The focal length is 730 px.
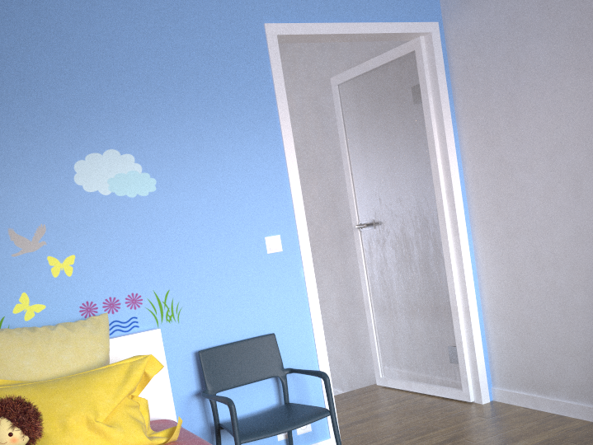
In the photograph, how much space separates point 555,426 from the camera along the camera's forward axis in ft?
11.2

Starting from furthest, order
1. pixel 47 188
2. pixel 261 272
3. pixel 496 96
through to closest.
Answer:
pixel 496 96 → pixel 261 272 → pixel 47 188

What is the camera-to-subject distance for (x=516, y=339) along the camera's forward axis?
3.82 m

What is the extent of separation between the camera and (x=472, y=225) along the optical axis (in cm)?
404

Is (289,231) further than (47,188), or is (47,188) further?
(289,231)

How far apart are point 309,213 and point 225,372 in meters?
2.66

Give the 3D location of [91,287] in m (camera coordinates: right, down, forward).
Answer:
(-0.87, 0.28, 3.16)

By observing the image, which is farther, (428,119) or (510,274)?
(428,119)

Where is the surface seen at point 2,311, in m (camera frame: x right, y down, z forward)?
(-1.19, 0.36, 3.00)

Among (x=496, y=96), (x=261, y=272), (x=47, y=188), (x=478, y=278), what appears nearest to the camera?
(x=47, y=188)

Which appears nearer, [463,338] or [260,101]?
[260,101]

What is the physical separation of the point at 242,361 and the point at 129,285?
2.02 feet

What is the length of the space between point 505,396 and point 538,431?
1.85 feet

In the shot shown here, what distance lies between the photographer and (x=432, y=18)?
4.04 m

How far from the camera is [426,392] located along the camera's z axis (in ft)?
14.4

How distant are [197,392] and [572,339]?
5.98ft

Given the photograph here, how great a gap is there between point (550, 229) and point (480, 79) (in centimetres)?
89

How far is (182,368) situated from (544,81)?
2.15 meters

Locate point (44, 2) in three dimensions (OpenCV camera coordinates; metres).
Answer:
(-1.03, -0.90, 3.18)

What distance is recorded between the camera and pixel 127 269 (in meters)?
3.23

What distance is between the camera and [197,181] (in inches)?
134

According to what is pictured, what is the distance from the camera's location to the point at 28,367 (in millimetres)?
2675

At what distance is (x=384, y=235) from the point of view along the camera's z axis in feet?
15.1
